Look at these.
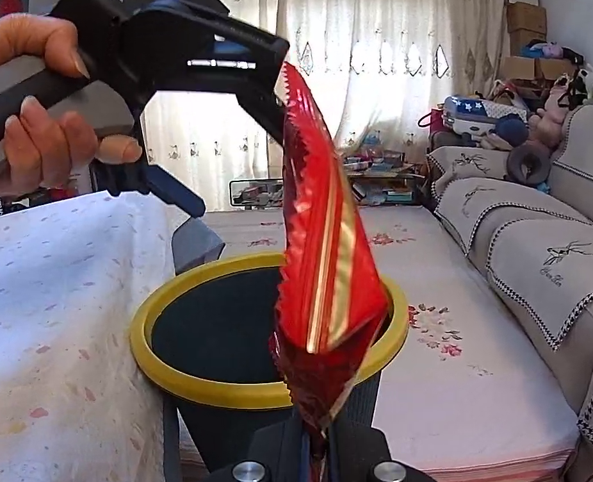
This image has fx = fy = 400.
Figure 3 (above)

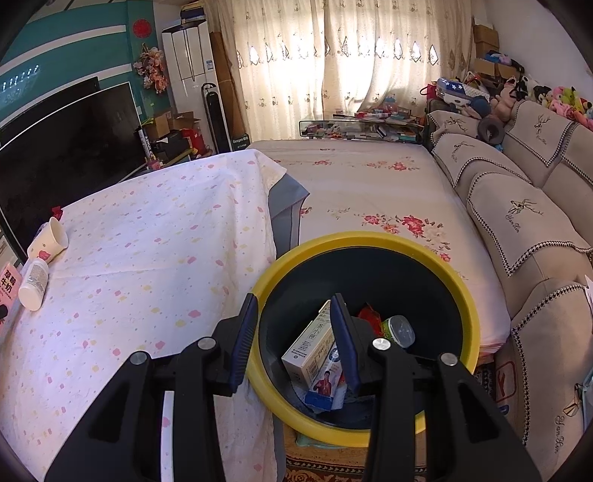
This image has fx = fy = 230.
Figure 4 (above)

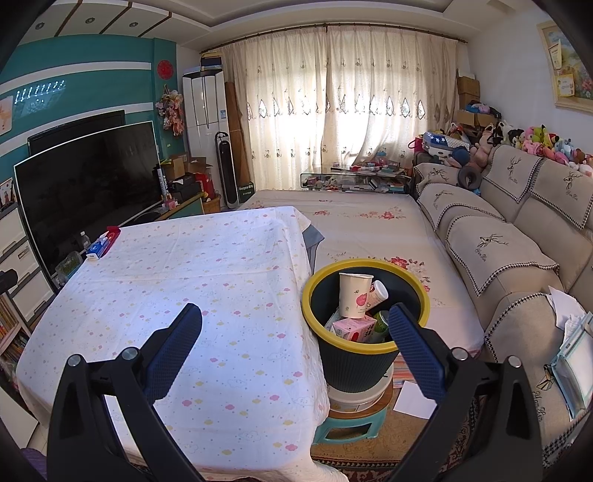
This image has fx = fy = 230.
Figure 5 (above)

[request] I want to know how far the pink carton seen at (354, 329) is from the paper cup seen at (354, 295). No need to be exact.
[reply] Looks like 7 cm.
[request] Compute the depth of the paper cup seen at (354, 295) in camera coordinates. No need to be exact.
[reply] Around 41 cm.
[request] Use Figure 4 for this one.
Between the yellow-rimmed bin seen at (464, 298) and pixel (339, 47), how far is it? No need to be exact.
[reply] Roughly 268 cm in a straight line.
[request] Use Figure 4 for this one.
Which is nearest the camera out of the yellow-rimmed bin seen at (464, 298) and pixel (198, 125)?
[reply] The yellow-rimmed bin seen at (464, 298), it seems.
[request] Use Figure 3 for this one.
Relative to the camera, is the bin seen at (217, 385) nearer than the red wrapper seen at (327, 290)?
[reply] no
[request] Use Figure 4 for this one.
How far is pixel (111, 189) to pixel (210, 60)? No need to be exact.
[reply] Roughly 236 cm in a straight line.
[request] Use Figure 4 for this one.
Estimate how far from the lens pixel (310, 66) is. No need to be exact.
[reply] The depth is 201 cm.
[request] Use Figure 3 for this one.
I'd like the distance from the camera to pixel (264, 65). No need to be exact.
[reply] The camera is 19 cm from pixel (264, 65).
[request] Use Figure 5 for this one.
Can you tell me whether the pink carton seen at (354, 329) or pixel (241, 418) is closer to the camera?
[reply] Closer: pixel (241, 418)
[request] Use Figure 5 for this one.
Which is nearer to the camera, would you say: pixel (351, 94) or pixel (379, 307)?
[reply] That would be pixel (379, 307).
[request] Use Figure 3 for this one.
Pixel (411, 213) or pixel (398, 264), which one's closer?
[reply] Pixel (398, 264) is in front.
